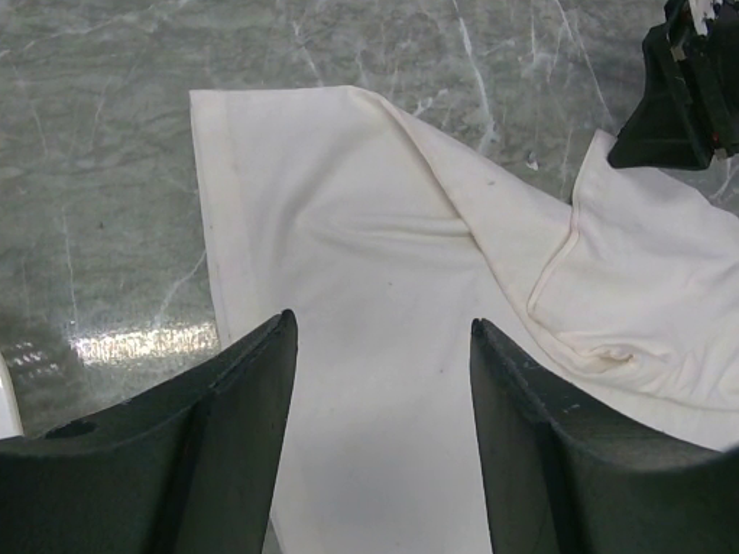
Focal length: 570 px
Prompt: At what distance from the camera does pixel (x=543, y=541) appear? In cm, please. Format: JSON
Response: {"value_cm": 7.2}

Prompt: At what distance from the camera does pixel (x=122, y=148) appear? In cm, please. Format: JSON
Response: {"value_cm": 34.7}

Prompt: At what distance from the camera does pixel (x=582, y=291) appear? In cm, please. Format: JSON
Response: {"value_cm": 40.2}

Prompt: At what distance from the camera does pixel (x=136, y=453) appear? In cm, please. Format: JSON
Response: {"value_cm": 6.5}

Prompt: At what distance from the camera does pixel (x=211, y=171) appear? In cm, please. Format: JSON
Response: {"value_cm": 35.8}

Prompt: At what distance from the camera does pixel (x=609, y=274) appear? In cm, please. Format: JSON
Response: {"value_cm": 41.2}

